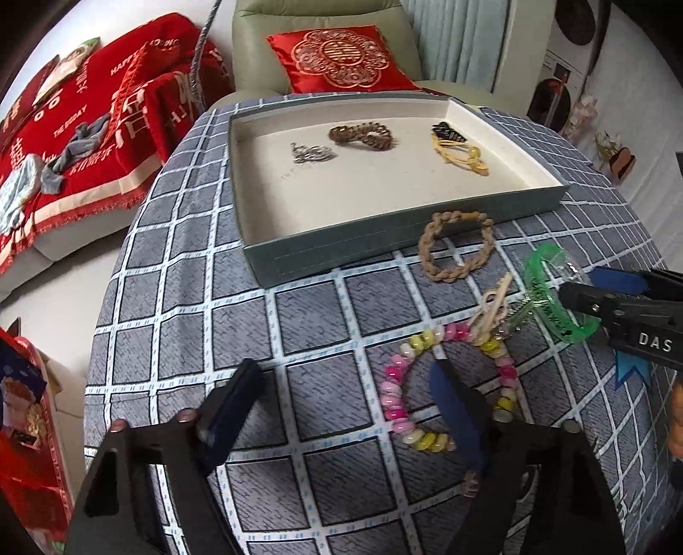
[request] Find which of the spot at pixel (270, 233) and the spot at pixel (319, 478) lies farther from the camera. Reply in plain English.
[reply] The spot at pixel (270, 233), it's more distant.
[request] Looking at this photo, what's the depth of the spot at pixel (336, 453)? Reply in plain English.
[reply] I'd estimate 10.0 centimeters.
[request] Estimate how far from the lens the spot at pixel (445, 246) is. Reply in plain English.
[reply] Approximately 16.3 centimeters.
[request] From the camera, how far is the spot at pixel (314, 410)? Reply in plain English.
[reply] The camera is 11.1 centimeters from the spot at pixel (314, 410).
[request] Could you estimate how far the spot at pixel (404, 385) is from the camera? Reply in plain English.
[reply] 11.7 centimeters.
